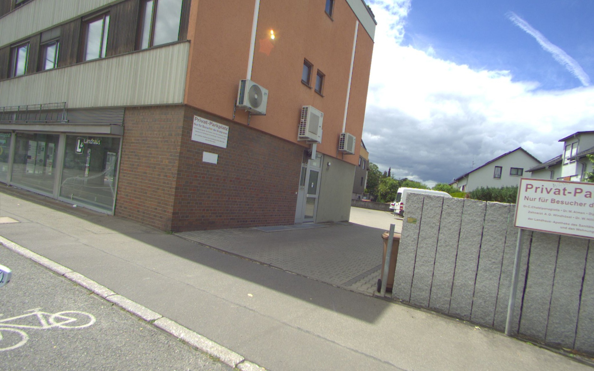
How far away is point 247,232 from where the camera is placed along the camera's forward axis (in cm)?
880

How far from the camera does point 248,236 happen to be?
8.47 m

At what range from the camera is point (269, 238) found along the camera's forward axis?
8489 mm

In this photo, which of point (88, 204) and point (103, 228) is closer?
point (103, 228)

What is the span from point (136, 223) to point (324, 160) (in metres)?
7.95

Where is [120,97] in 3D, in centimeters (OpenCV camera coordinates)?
(-499, -260, 856)

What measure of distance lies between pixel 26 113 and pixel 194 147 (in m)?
9.63

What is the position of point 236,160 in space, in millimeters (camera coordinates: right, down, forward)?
(-1795, -938, 8877)

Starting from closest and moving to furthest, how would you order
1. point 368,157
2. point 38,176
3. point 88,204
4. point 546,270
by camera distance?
1. point 546,270
2. point 88,204
3. point 38,176
4. point 368,157

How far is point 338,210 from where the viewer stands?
50.2 feet

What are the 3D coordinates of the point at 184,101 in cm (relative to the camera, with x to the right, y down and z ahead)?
(-268, -207, 716)

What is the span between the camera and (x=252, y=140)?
9.37 meters

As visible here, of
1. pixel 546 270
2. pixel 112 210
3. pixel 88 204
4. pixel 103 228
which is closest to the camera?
pixel 546 270

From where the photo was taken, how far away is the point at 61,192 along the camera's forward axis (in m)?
10.6

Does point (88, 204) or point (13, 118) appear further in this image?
point (13, 118)

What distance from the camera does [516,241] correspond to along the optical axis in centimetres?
390

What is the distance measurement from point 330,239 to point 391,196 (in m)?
54.5

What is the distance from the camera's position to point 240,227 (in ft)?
30.7

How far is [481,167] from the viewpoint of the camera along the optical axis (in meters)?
51.0

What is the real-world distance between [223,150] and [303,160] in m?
4.29

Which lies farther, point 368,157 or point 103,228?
point 368,157

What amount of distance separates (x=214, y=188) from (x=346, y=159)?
8.37 m

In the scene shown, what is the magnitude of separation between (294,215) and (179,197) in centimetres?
532
